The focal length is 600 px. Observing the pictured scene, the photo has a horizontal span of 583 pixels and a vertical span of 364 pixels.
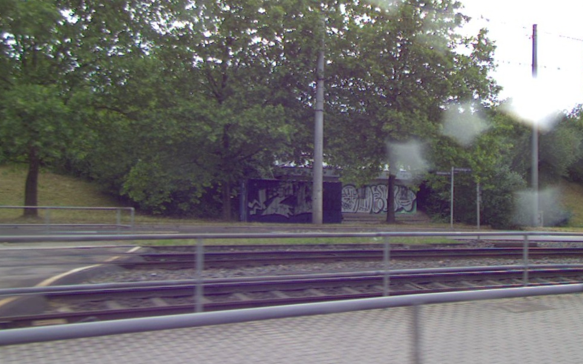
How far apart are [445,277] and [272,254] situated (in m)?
4.08

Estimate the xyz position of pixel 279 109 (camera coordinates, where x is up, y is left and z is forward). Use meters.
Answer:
(3.13, 0.53, 26.83)

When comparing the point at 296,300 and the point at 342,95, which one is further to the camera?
the point at 342,95

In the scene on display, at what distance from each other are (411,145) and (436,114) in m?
3.92

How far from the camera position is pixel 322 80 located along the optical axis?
31.1 metres

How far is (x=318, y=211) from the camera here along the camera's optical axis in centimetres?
3000

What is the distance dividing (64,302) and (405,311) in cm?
447

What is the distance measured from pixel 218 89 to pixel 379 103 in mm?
8504

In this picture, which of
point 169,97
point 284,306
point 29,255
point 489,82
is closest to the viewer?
point 284,306

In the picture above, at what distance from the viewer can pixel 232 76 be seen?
95.2 feet

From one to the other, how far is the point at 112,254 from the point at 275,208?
24.5m

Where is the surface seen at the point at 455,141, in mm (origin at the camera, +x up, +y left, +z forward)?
(2087, -8870, 32176)

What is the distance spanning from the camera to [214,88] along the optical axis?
34486 millimetres

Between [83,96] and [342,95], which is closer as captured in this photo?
[83,96]

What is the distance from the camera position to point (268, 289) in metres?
9.27

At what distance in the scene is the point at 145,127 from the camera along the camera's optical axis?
2786cm

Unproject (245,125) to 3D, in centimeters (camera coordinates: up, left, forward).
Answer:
(244, 205, 2684)

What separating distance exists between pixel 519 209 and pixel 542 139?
51.3 ft

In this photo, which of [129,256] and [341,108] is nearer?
[129,256]

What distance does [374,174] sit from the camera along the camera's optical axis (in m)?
48.7

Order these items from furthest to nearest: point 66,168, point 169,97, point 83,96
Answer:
1. point 66,168
2. point 169,97
3. point 83,96

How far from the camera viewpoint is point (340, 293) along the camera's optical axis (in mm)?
8490

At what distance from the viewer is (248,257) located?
1330 centimetres
